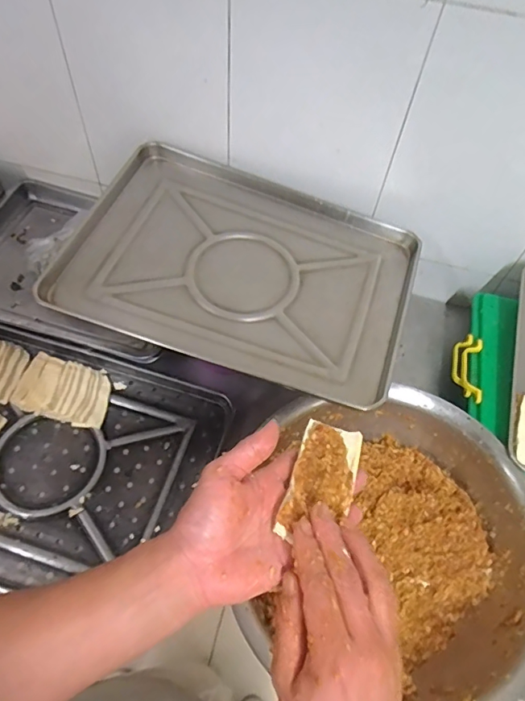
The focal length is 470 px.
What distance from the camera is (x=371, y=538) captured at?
714mm

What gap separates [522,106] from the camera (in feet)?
2.434

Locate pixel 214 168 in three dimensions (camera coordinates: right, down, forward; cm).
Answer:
(-9.8, -37.2, 96.6)

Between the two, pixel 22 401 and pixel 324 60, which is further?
pixel 22 401

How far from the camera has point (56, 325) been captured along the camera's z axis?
90.3 cm

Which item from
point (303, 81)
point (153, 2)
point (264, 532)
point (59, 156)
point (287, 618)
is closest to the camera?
point (287, 618)

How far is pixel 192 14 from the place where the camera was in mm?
924

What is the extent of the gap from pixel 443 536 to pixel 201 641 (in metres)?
0.867

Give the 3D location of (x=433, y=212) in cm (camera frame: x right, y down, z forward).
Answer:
(33.8, -27.3, 93.1)

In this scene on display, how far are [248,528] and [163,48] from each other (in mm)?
994

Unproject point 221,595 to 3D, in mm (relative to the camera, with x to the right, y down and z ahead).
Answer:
(-31, 189, 364)

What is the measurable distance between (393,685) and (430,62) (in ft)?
2.542

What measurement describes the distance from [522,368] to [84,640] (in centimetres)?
77.2

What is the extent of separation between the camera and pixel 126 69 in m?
1.002

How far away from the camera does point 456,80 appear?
2.374 ft

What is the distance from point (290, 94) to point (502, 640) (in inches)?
35.77

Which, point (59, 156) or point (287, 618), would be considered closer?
point (287, 618)

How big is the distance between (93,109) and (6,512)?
0.863 metres

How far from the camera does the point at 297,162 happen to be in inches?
35.36

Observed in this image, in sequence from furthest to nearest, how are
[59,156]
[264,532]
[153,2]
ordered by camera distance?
1. [59,156]
2. [153,2]
3. [264,532]

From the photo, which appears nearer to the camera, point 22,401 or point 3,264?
point 22,401

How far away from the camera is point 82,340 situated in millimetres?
895

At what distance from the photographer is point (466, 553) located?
0.743 m
